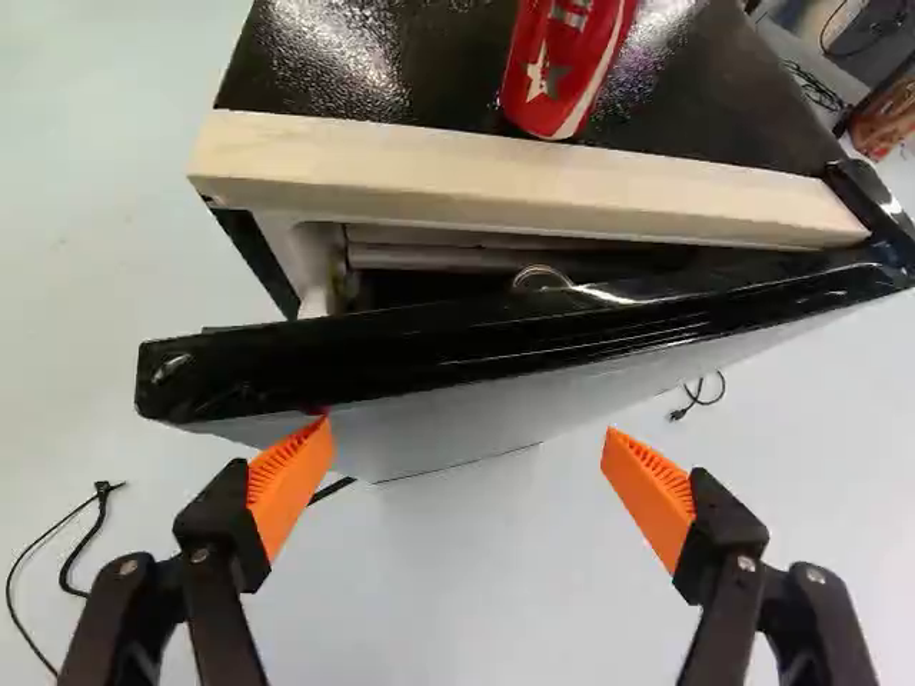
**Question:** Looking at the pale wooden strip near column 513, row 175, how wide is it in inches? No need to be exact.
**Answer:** 2 inches

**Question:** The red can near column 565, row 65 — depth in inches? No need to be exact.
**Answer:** 7 inches

